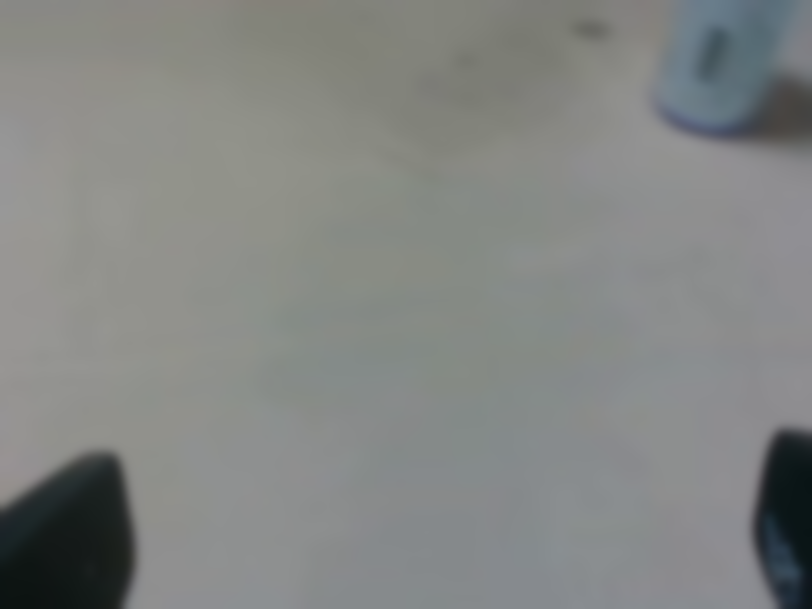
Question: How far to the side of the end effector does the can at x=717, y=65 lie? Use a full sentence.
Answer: The lateral offset of the can at x=717, y=65 from the gripper fingertips is 0.169 metres right.

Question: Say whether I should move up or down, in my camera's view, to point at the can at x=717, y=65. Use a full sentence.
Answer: Aiming the end effector at the can at x=717, y=65 requires, in the camera image, a move up.

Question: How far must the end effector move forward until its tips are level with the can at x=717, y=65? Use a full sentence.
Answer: The can at x=717, y=65 lies ahead of the gripper tips, along the gripper axis, by 0.350 metres.

